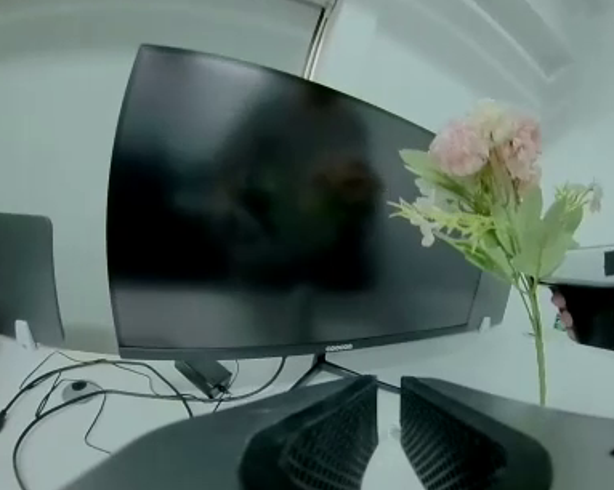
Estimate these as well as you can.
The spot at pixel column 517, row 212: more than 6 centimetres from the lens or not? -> Yep.
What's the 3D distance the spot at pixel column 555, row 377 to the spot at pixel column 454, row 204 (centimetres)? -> About 62.5 centimetres.
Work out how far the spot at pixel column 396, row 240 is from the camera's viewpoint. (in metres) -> About 0.339 metres.
